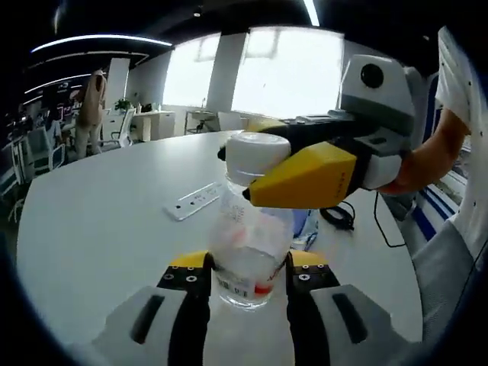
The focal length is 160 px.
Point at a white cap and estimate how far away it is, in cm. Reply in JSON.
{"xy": [253, 152], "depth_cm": 6.3}
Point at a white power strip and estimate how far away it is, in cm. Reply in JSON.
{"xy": [181, 209], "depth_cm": 31.1}
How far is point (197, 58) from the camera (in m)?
2.710
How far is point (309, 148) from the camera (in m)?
0.065
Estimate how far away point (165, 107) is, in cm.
346.6
